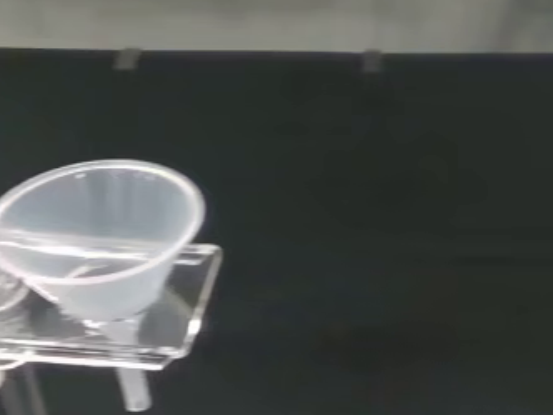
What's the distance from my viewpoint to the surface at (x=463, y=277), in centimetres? It's roughly 73.2 cm from the lens.
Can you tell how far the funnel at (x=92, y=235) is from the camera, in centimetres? It's about 47.0 cm away.
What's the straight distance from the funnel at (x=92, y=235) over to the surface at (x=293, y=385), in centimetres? They're about 22.9 cm apart.
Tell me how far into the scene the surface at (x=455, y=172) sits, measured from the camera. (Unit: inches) Depth: 33.2 in.
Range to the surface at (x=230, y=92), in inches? Depth: 38.5 in.
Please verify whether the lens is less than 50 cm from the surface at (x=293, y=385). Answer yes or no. No
